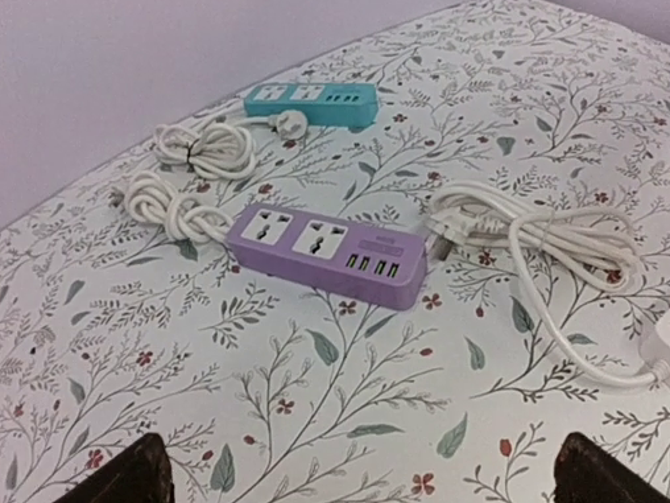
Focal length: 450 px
- nearer to lens (the surface at (149, 341) / the surface at (333, 42)): The surface at (149, 341).
- distance from the surface at (607, 350) to the purple strip near (326, 252): 21 centimeters.
- the purple strip near (326, 252) depth (from camera): 33 centimeters.
- point-to-point distance the surface at (641, 284)–the surface at (333, 42): 55 centimeters.
- nearer the camera, the surface at (607, 350) or the surface at (261, 244): The surface at (607, 350).
